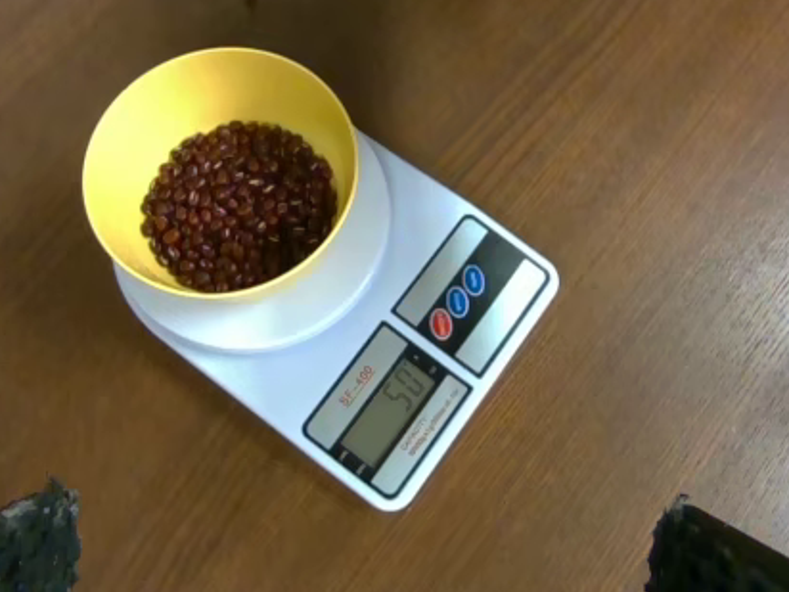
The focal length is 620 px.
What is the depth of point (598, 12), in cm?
39.2
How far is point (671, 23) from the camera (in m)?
0.389
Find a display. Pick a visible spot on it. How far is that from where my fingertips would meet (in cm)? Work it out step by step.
Where the fingertips would meet: at (368, 533), depth ≈ 9.5 cm
Display: at (405, 389), depth ≈ 30.6 cm
Forward = object depth - fingertip depth = 30.6 - 9.5 = 21.1 cm
Right of the fingertips ≈ 1.6 cm
Down from the fingertips ≈ 0.4 cm
Total distance = √(forward² + right² + down²) = √(21.1² + 1.6² + 0.4²) = 21.2 cm
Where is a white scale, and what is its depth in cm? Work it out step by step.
Pixel: (362, 359)
Edge pixels: (248, 404), (421, 173)
Apparent size = √((421 - 248)² + (404 - 173)²) = 289 px
Actual size ≈ 15.1 cm
Distance from the camera = focal length × actual size / apparent size = 620 × 15.1 / 289 = 32.4 cm
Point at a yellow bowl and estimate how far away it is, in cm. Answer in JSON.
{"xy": [223, 85], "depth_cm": 29.8}
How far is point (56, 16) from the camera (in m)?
0.398
